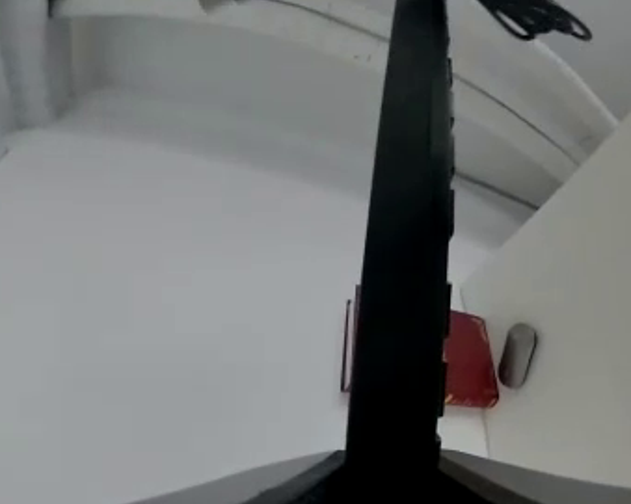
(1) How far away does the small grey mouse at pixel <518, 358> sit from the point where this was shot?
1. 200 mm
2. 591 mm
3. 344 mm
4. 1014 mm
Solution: 3.
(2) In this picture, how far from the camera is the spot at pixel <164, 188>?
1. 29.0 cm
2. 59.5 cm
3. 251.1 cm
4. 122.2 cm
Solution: 2.
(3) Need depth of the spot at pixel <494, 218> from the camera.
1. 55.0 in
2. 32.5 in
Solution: 2.
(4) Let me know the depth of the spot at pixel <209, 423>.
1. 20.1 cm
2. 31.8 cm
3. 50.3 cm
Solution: 2.
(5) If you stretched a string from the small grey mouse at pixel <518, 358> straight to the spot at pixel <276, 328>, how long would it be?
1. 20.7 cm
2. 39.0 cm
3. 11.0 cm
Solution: 2.
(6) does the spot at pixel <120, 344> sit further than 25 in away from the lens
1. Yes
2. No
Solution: 2.
